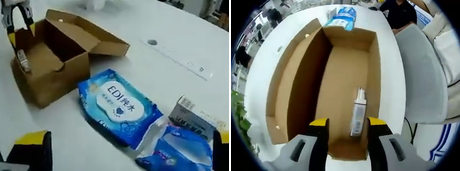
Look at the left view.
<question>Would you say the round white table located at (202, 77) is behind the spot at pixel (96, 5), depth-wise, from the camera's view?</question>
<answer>no</answer>
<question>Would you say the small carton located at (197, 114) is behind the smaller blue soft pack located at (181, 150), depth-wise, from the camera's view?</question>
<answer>yes</answer>
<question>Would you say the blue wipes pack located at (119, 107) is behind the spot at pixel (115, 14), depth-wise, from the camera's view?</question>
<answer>no</answer>
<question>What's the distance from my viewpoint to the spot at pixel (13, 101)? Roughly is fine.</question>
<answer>34 cm</answer>
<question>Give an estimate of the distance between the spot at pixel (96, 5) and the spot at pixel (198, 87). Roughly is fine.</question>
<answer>68 cm</answer>
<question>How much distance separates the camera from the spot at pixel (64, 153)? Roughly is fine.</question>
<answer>26 cm</answer>
